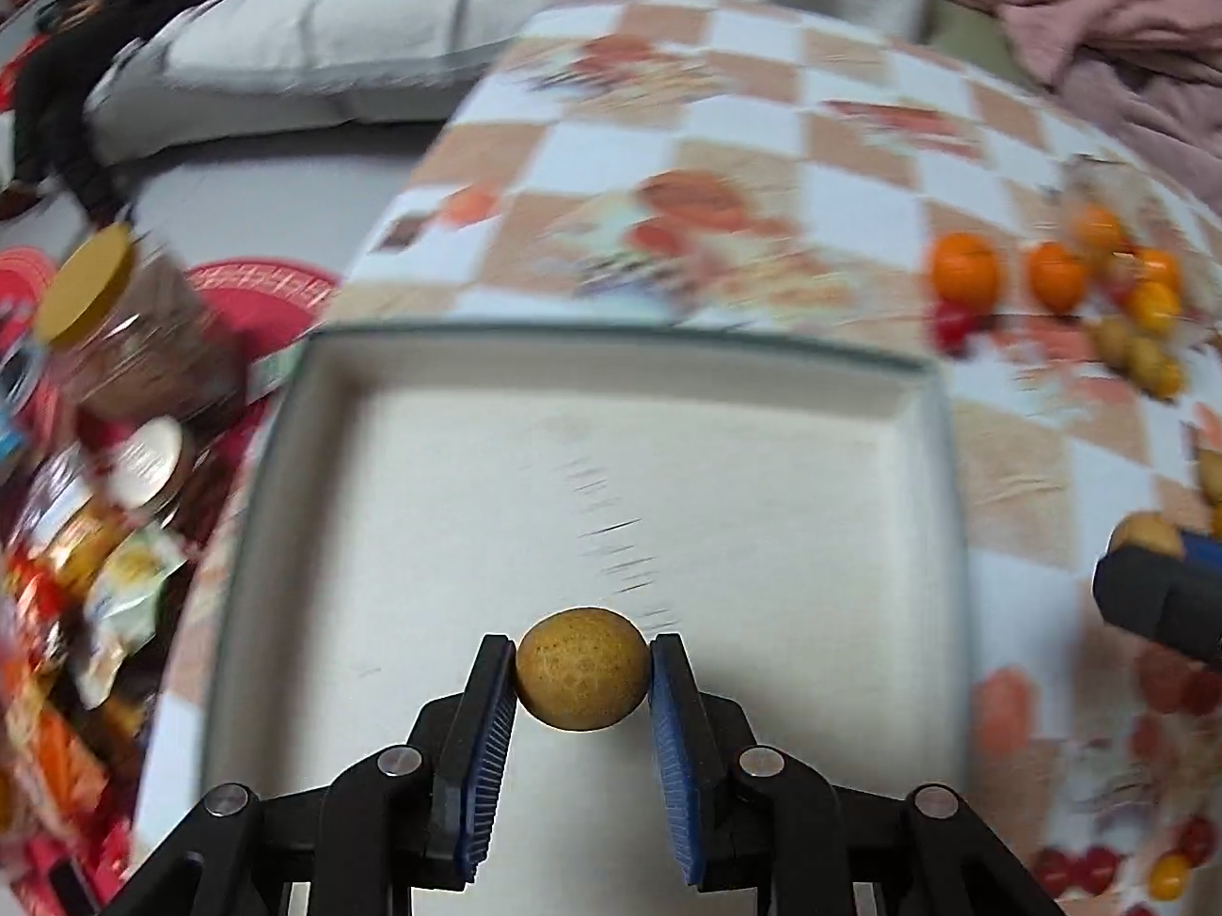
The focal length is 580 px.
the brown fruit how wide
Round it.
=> 0.03 metres
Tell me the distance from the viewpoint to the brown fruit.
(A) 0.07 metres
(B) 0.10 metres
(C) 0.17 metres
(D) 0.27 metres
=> (B)
